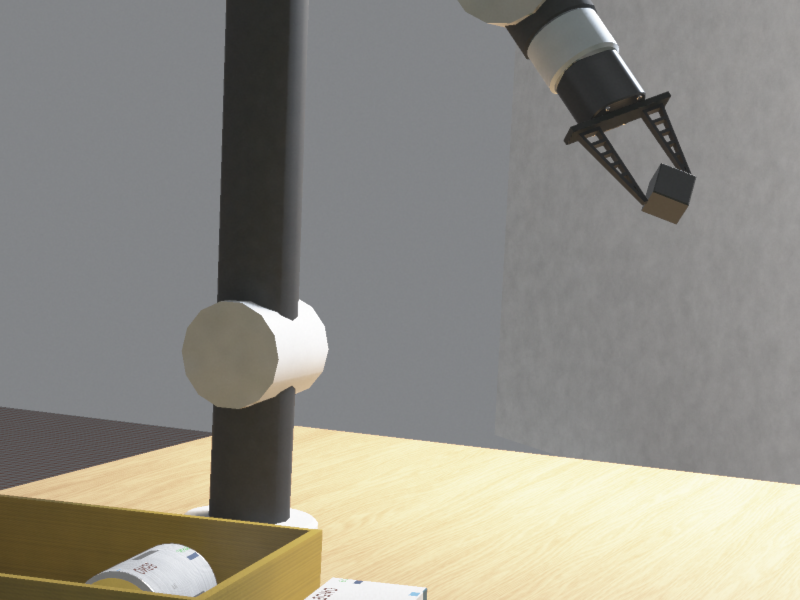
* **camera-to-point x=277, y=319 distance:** 168 centimeters.
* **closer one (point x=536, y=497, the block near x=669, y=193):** The block near x=669, y=193.
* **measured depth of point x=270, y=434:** 170 centimeters.
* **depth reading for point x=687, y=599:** 165 centimeters.
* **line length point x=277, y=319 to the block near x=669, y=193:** 38 centimeters.
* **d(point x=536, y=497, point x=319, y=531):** 63 centimeters.
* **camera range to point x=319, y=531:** 150 centimeters.
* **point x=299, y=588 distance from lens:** 146 centimeters.
